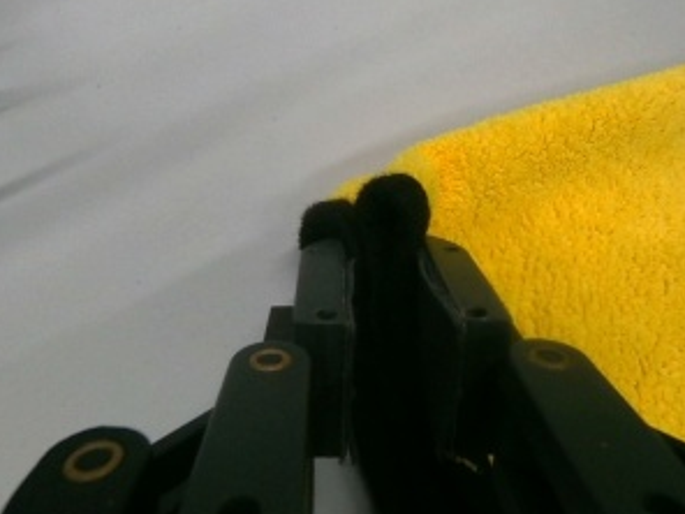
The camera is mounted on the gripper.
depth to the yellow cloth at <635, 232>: 13 cm
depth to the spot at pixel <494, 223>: 12 cm
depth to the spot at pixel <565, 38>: 17 cm
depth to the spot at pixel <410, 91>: 14 cm
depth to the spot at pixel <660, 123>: 13 cm
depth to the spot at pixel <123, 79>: 13 cm
